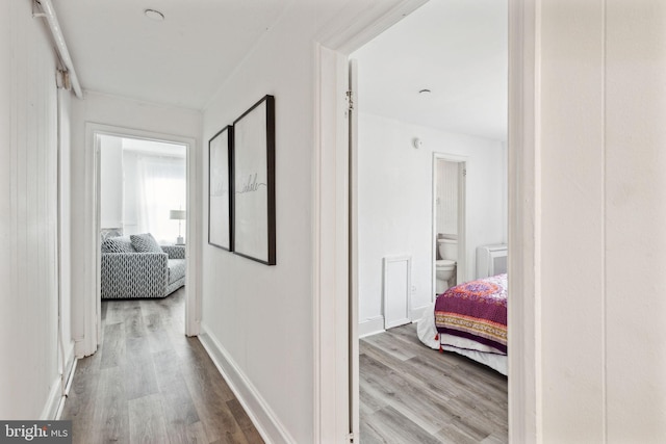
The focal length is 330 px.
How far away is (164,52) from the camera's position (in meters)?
2.20

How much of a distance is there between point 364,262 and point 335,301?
81.1 inches

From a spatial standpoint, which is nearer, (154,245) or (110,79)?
(110,79)

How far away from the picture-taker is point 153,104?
3189 mm

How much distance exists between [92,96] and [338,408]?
3304 mm

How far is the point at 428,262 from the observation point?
4.12 m

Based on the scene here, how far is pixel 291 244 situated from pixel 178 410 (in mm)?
1444

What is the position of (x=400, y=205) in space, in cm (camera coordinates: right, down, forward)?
(78, -19, 380)

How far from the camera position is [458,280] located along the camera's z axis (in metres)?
4.60

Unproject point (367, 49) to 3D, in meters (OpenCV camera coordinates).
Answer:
(0.23, -1.13, 2.12)

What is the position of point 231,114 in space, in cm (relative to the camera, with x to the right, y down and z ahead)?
(-79, -83, 253)

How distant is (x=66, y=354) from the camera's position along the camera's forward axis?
2.50 m

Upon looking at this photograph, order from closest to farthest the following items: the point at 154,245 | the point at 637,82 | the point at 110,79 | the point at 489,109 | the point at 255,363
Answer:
the point at 637,82 < the point at 255,363 < the point at 110,79 < the point at 489,109 < the point at 154,245

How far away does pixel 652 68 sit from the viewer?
526 millimetres

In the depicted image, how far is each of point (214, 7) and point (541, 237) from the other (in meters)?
1.88

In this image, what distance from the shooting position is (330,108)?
4.70 feet

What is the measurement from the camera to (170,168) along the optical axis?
6.95 m

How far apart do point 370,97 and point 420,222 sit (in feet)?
5.48

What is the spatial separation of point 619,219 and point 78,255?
3.68m

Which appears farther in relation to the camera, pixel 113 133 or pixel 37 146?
pixel 113 133

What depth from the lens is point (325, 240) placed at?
144 centimetres

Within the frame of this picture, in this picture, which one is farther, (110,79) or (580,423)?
(110,79)

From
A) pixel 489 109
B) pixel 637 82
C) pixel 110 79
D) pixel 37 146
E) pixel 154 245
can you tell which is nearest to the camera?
pixel 637 82
